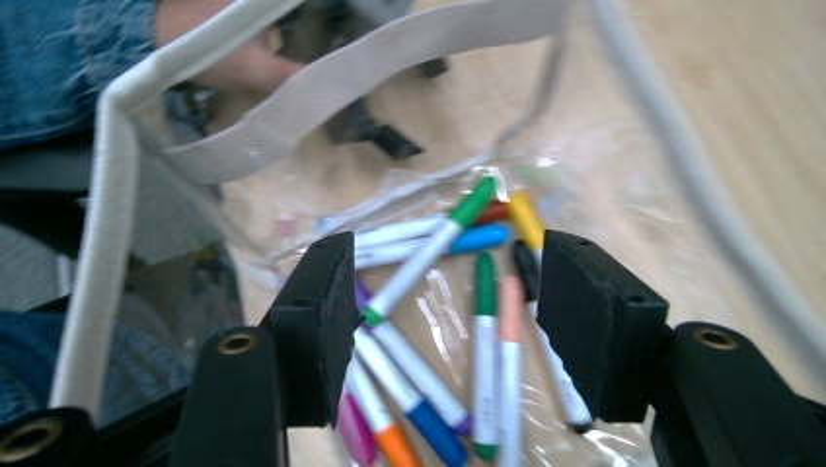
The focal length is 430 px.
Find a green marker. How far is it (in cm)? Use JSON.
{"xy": [380, 306], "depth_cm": 28.4}
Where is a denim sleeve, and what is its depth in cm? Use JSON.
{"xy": [73, 41], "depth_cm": 28.3}
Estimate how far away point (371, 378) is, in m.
0.282
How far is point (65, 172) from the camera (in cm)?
30.3
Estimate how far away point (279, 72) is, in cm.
26.4
